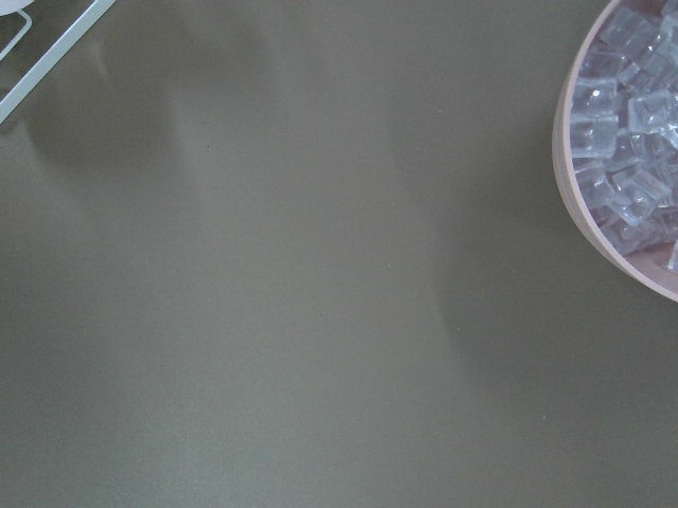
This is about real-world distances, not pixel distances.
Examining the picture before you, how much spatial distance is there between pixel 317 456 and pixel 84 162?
0.942 ft

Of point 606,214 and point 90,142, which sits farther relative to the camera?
point 90,142

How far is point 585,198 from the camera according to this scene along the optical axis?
280mm

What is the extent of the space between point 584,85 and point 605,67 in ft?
0.077

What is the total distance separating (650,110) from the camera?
0.285m

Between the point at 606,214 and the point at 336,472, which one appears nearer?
the point at 606,214

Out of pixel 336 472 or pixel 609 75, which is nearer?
pixel 609 75

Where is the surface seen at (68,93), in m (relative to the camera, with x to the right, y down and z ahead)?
(-0.206, -0.124, 0.373)

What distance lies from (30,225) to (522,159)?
375 mm

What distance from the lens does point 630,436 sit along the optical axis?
361 mm

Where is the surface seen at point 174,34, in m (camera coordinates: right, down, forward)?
(-0.123, -0.165, 0.365)

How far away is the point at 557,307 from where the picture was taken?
0.359m

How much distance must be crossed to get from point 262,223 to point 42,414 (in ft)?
0.767

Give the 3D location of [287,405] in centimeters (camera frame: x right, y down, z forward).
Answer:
(-4.0, 11.4, 37.7)

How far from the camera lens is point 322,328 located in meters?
0.371

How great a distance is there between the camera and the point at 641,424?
14.18 inches

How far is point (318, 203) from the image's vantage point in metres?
0.366

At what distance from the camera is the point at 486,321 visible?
36.3 cm

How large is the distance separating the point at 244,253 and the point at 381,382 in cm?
14.2

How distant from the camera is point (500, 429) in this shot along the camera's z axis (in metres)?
0.367

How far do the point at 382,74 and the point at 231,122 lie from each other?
117 mm
